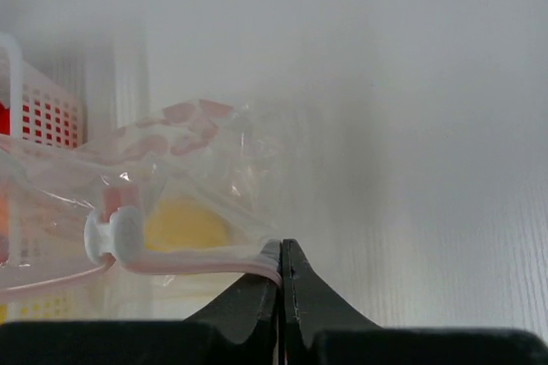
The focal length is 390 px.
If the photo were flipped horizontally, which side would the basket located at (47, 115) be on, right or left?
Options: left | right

right

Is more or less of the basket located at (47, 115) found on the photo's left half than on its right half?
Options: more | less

more

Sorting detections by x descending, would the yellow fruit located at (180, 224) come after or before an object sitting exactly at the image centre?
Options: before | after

after

